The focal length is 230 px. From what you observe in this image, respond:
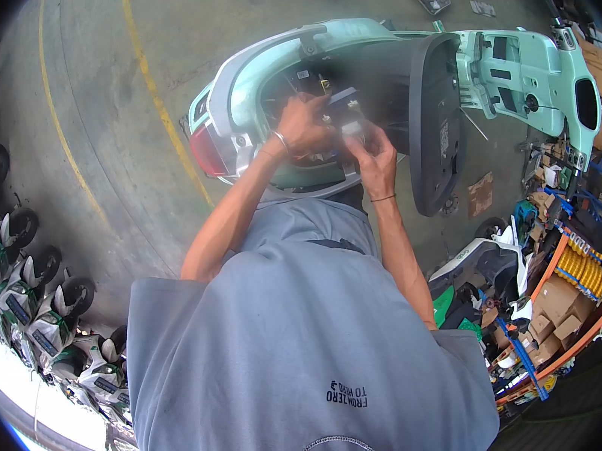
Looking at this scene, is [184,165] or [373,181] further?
[184,165]

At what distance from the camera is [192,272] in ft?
1.010

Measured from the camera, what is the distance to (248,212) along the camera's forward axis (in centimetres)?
35.7

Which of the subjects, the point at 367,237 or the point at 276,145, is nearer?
the point at 276,145

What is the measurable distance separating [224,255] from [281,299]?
0.148 m

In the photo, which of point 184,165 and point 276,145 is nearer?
point 276,145

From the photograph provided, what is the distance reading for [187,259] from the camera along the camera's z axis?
0.315 meters

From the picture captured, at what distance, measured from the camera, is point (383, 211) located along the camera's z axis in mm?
383

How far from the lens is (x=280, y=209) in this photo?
1.302ft

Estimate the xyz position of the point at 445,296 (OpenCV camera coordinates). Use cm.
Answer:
(102.0, 50.7, 135.4)

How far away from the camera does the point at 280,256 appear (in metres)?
0.264

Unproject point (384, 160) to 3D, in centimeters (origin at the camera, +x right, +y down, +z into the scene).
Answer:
(13.8, -10.7, 35.7)

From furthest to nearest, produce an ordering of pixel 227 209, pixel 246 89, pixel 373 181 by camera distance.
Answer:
pixel 246 89 > pixel 373 181 > pixel 227 209

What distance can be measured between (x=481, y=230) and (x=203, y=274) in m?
2.435

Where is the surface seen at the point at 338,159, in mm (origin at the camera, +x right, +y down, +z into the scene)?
(88, -157, 531)

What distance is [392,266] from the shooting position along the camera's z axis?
1.255 feet

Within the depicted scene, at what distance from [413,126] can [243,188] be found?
9.63 inches

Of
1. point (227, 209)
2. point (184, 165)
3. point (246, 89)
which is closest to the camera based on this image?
point (227, 209)

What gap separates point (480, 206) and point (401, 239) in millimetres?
2100

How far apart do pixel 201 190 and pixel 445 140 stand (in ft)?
4.193

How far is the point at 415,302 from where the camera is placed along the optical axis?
0.360m

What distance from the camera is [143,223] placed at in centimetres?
127.6

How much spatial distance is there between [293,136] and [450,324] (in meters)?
1.509
